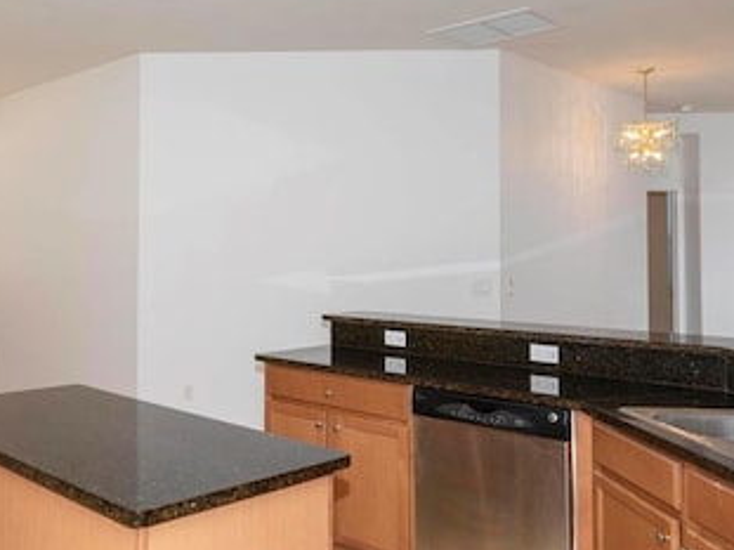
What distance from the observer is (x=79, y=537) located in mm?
1673

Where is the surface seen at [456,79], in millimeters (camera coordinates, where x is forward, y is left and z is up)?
(5507, -591, 1349)

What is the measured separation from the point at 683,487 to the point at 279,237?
11.5 ft

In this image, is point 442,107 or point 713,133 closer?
point 442,107

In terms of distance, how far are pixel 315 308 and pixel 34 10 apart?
2633 millimetres

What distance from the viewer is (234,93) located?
536 centimetres

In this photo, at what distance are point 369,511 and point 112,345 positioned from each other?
274cm

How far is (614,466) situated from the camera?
2.74 m

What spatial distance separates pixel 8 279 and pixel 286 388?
158 inches

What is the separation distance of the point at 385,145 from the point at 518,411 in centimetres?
287

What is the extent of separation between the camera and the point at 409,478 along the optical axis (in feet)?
10.9

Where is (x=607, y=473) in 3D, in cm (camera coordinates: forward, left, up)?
(279, -78, -65)

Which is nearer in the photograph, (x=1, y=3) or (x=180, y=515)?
(x=180, y=515)

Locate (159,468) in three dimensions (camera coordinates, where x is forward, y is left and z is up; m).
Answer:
(1.76, 0.48, -0.44)

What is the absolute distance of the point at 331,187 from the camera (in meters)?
5.48

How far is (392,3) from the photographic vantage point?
4340 millimetres

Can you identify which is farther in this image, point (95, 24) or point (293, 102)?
point (293, 102)

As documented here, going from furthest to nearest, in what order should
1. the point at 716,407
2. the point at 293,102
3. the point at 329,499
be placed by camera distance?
the point at 293,102
the point at 716,407
the point at 329,499

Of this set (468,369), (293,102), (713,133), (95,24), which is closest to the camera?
(468,369)

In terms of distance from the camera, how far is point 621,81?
6.81 meters

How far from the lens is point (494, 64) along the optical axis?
18.1 feet

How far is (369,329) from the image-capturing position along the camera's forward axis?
414cm

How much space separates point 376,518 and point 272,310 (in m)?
2.26
